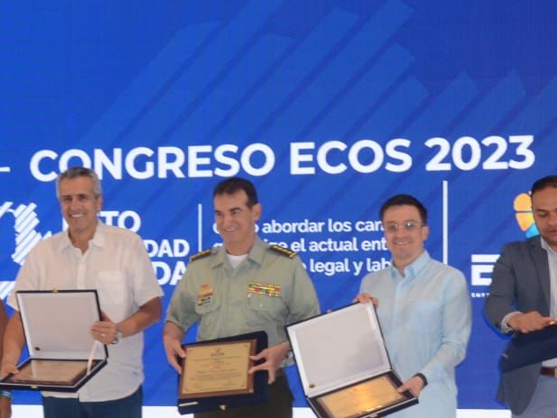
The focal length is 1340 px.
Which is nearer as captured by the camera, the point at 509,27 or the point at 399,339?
the point at 399,339

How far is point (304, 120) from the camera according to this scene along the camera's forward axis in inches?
244

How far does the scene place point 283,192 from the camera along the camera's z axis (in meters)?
6.22

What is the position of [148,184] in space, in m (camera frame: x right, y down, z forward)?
(-0.62, -0.12, 6.39)

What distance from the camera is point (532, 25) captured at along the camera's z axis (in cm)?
597

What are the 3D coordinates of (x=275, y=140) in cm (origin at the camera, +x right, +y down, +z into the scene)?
(-1, -31, 624)

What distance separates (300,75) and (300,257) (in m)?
0.84

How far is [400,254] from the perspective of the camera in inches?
196

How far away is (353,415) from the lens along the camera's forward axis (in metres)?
4.69

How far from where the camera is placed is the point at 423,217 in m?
5.01

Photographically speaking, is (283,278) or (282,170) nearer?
(283,278)

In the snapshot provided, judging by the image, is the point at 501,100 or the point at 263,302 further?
the point at 501,100

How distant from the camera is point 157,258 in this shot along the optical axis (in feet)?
20.8

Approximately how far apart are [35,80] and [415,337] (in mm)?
2565

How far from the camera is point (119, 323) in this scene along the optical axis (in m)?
5.19

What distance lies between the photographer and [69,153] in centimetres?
648

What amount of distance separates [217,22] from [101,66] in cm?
60

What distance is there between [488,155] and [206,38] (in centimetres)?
144

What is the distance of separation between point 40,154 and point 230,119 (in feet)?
3.15

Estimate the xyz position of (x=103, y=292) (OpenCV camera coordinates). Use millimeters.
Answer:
(-691, 330, 5300)

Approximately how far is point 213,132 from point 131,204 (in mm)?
522
